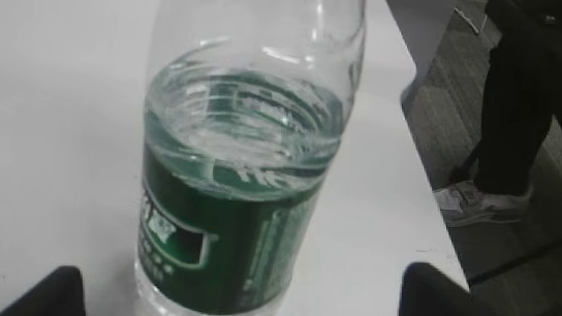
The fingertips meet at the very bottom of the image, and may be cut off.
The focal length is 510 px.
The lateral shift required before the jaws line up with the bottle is 0.8cm left.
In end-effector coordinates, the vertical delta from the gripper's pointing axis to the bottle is 2.3cm up.
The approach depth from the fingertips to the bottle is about 3.3cm.
